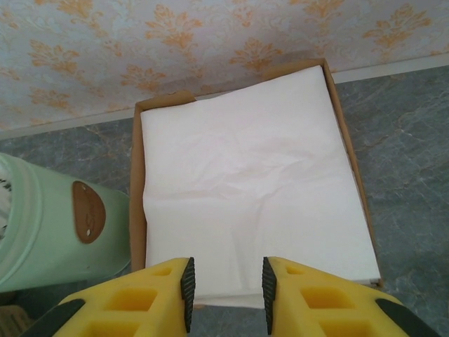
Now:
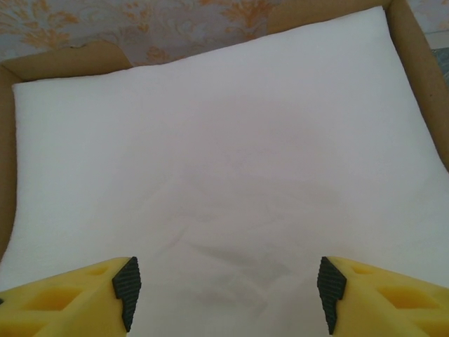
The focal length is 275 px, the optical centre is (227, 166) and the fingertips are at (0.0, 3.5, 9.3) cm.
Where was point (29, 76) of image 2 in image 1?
[147, 108]
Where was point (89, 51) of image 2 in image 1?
[176, 95]
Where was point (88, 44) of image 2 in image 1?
[176, 92]
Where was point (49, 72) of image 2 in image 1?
[156, 105]
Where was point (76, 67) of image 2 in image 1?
[169, 102]
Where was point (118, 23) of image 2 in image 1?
[186, 75]
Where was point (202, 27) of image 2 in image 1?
[231, 73]
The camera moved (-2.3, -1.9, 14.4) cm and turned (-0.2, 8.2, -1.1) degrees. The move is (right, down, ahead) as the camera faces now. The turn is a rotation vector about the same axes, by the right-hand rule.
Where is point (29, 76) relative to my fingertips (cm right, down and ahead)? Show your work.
Match in image 1: (147, 108)
Lens distortion: small
Corrected for the turn = (147, 108) rotated by (0.2, -8.2, 1.1) degrees = (103, 102)
Disparity in x = 103 − 29 = 74 px
Pixels from centre = 103 − 227 = -124 px
Depth = (focal length × move right − pixels from centre × move ahead) ÷ disparity = (275 × (-2.3) − (-124) × 14.4) ÷ 74 = (-632.5 − (-1785.6)) ÷ 74 = 1153.1 ÷ 74 = 15.6 cm
Right of the camera = (x − centre x) × depth ÷ focal length = (29 − 227) × 15.6 ÷ 275 = -11.2 cm
Down from the camera = (y − centre y) × depth ÷ focal length = (76 − 166) × 15.6 ÷ 275 = -5.1 cm
From the fingertips = (right, down, depth) − fingertips = (-11.2, -5.1, 15.6) − (0.0, 3.5, 9.3) = (-11.2, -8.6, 6.3) cm
Is that point where the fingertips would close? no
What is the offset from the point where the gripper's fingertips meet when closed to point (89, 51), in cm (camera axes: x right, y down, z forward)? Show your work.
Match in image 1: (176, 95)
Lens distortion: small
Corrected for the turn = (176, 95) rotated by (0.2, -8.2, 1.1) degrees = (135, 90)
Disparity in x = 135 − 89 = 46 px
Pixels from centre = 135 − 227 = -92 px
Depth = (focal length × move right − pixels from centre × move ahead) ÷ disparity = (275 × (-2.3) − (-92) × 14.4) ÷ 46 = (-632.5 − (-1324.8)) ÷ 46 = 692.3 ÷ 46 = 15.0 cm
Right of the camera = (x − centre x) × depth ÷ focal length = (89 − 227) × 15.0 ÷ 275 = -7.5 cm
Down from the camera = (y − centre y) × depth ÷ focal length = (51 − 166) × 15.0 ÷ 275 = -6.3 cm
From the fingertips = (right, down, depth) − fingertips = (-7.5, -6.3, 15.0) − (0.0, 3.5, 9.3) = (-7.5, -9.8, 5.7) cm
Is that point where the fingertips would close? no
